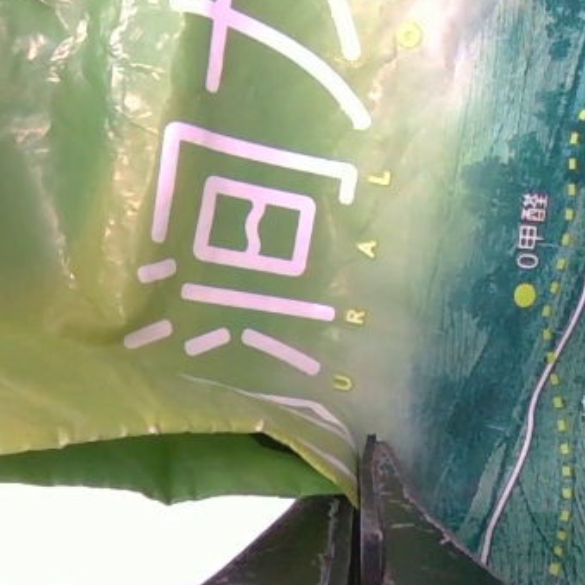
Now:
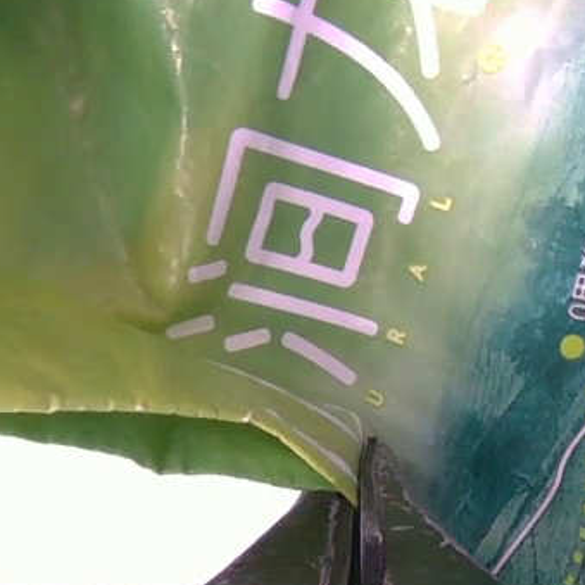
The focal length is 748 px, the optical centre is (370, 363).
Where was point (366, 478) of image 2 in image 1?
on the gripper
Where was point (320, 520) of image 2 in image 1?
on the gripper
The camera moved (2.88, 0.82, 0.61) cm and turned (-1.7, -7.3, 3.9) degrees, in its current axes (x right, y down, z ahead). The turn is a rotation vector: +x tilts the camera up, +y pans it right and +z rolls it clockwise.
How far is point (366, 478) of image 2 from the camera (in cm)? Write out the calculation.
Same point in image 1: it moves with the camera, so can't triangulate
Depth by eye ≈ 12.2 cm
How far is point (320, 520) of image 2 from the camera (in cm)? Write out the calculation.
Same point in image 1: it moves with the camera, so can't triangulate
Depth by eye ≈ 10.2 cm
